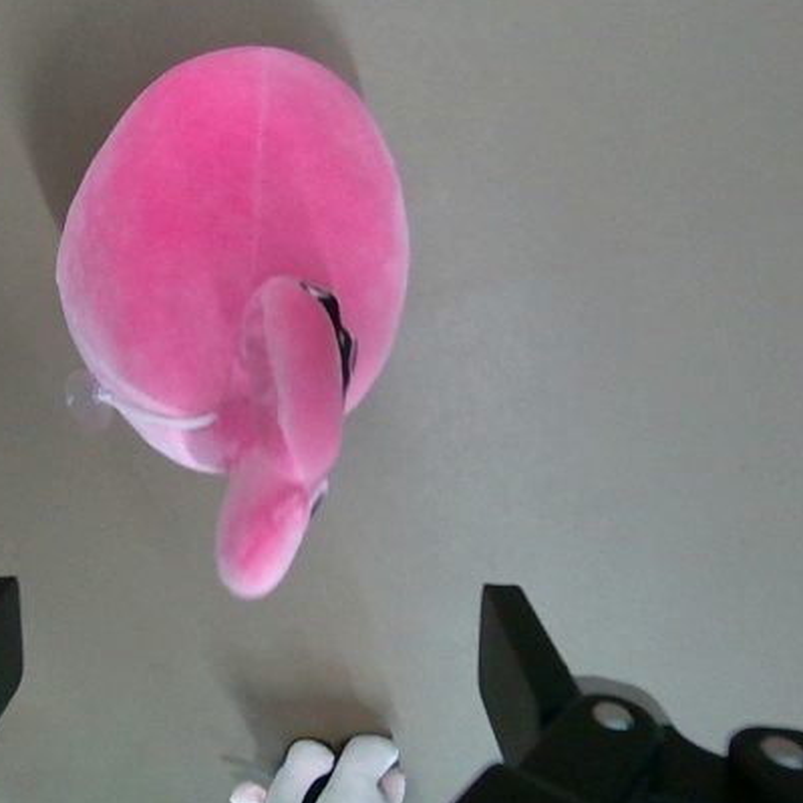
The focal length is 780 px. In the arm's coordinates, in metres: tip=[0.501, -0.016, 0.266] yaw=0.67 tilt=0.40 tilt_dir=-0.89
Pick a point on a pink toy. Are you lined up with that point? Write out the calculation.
Pink toy: pixel (234, 262)
Where the gripper would land: (263, 401)
Gap right in the picture ≈ -0.010 m
Gap up in the picture ≈ 0.029 m
Picture right, in the arm's axes = (cos(yaw), sin(yaw)) = (cos(0.67), sin(0.67)) = (0.784, 0.621)
Picture up, in the arm's axes = (-sin(yaw), cos(yaw)) = (-0.621, 0.784)
Move = gap right · picture right + gap up · picture up = -0.010 · (0.784, 0.621) + 0.029 · (-0.621, 0.784) = (-0.026, 0.017) m
Goal = tip + move = (0.501, -0.016) + (-0.026, 0.017) = (0.475, 0.001) m
Length of the move = √((-0.026)² + 0.017²) = 0.031 m
Lined up (within 0.02 m)? 0.031 ≥ 0.02, so no
